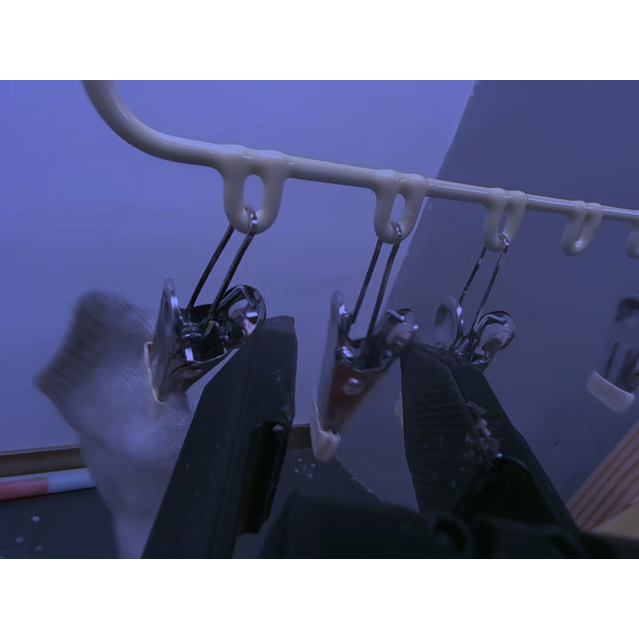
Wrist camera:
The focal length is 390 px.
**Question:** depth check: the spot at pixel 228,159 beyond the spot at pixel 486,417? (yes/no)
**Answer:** Yes

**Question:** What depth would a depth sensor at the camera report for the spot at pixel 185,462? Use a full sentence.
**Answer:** From where the picture was taken, the spot at pixel 185,462 is about 60 mm away.

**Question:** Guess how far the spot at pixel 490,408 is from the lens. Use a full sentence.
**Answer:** The spot at pixel 490,408 has a depth from the camera of 71 mm.

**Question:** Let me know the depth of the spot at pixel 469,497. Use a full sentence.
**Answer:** The range from the camera to the spot at pixel 469,497 is 64 mm.

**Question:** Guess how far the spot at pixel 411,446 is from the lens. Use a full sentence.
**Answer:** The spot at pixel 411,446 is at a depth of 86 mm.

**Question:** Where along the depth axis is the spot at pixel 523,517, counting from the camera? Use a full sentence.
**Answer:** Relative to the camera, the spot at pixel 523,517 sits at a depth of 60 mm.

